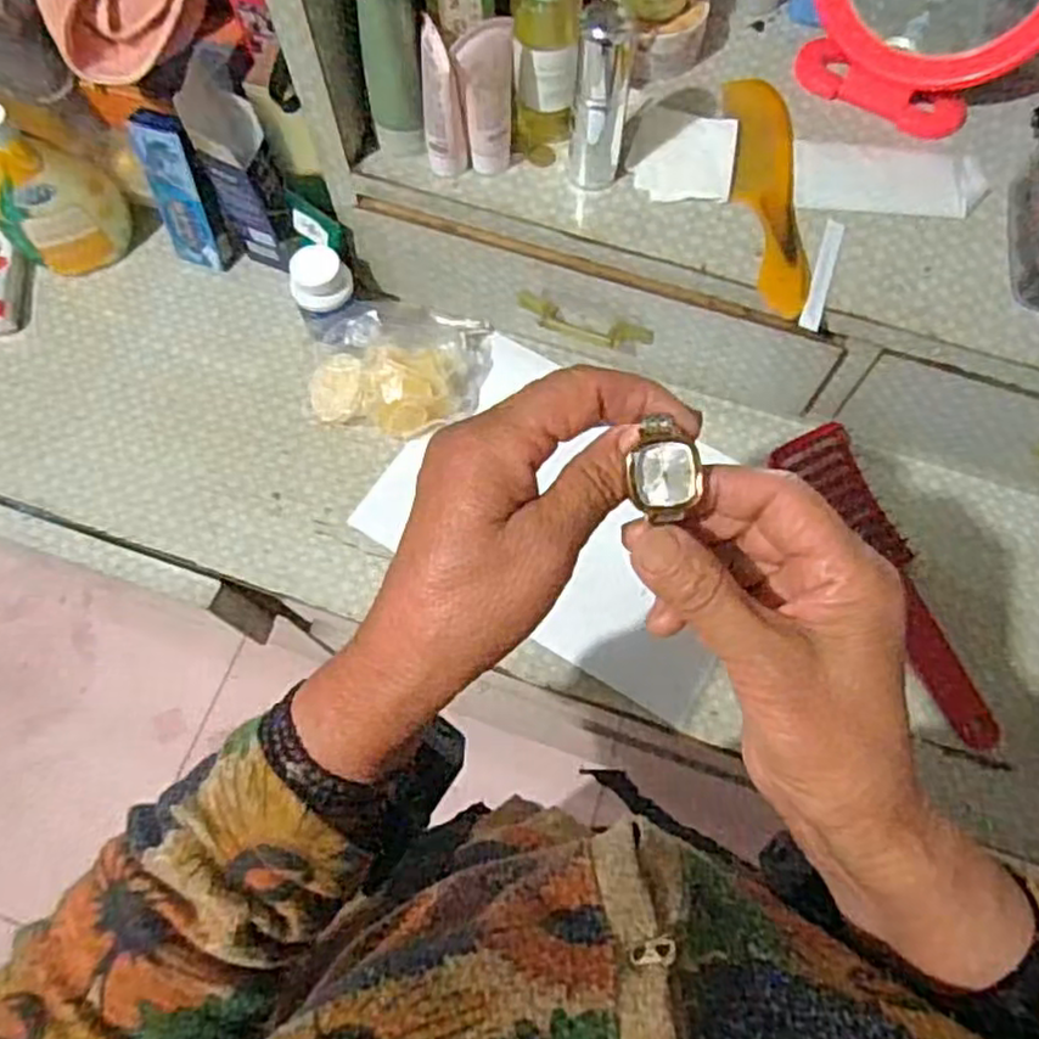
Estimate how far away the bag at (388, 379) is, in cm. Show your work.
Endpoints: (311, 370), (489, 370)
True size ≈ 14.7 cm
Size in pixels = 489 - 311 = 178 px
Focal length ≈ 830 px
Distance from the camera = focal length × true size / size in pixels = 830 × 14.7 / 178 = 68.5 cm
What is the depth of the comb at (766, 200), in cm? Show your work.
Endpoints: (754, 77), (783, 319)
True size ≈ 17.3 cm
Size in pixels = √((783 - 754)² + (319 - 77)²) = 244 px
Distance from the camera = focal length × true size / size in pixels = 830 × 17.3 / 244 = 58.8 cm
